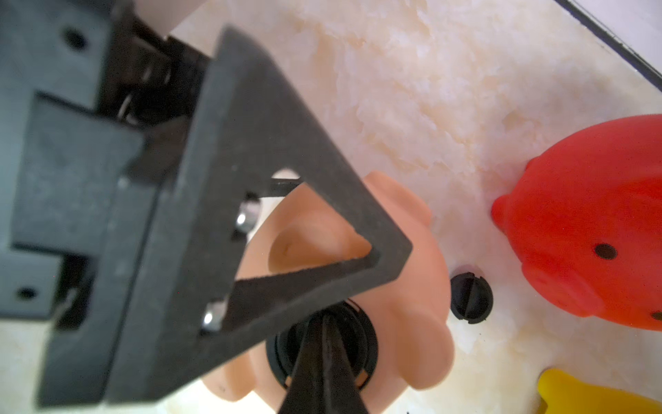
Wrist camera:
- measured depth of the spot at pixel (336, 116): 19.9 cm
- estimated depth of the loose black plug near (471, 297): 18.0 cm
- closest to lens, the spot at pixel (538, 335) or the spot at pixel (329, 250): the spot at pixel (329, 250)
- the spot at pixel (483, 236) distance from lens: 19.2 cm
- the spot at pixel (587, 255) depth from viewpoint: 11.9 cm
